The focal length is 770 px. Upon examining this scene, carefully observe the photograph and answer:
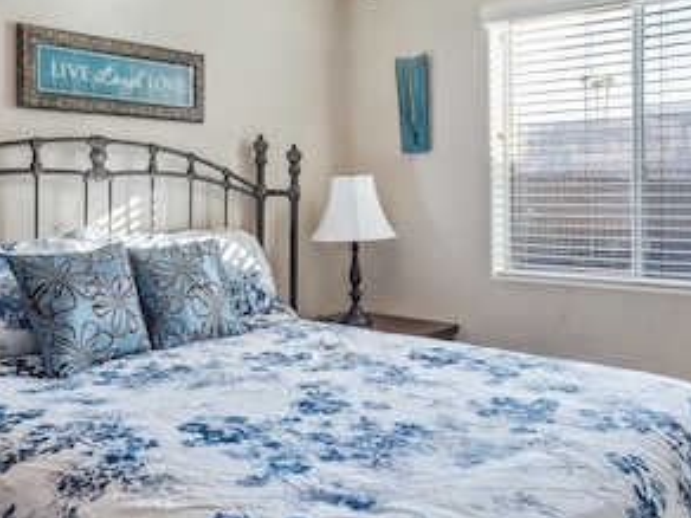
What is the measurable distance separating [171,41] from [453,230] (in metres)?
1.54

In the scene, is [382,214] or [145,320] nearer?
[145,320]

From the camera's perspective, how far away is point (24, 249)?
2.58m

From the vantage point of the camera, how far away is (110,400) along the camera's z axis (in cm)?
194

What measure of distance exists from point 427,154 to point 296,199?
0.68m

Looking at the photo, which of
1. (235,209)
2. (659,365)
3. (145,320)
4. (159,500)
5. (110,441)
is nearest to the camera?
(159,500)

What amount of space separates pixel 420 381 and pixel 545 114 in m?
1.71

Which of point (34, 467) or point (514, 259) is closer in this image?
point (34, 467)

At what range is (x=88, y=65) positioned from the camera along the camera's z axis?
2959 mm

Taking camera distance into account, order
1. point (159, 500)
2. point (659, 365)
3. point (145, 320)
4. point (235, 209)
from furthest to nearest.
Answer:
point (235, 209), point (659, 365), point (145, 320), point (159, 500)

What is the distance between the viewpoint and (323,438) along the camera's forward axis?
65.6 inches

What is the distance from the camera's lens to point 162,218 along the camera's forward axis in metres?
3.27

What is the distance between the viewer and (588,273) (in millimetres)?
3254

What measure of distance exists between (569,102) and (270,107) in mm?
1410

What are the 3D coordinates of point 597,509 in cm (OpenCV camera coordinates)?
(43, 42, 131)

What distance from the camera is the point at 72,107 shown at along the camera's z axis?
9.59 feet

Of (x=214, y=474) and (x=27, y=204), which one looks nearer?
(x=214, y=474)

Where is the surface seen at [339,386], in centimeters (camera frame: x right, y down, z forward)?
(-1, 33, 208)

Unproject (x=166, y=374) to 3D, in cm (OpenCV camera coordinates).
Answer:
(-49, 31, 219)

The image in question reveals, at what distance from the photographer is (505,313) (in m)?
3.50

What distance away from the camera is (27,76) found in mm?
2787

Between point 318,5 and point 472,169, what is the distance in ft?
3.95

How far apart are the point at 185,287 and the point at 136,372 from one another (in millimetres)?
434
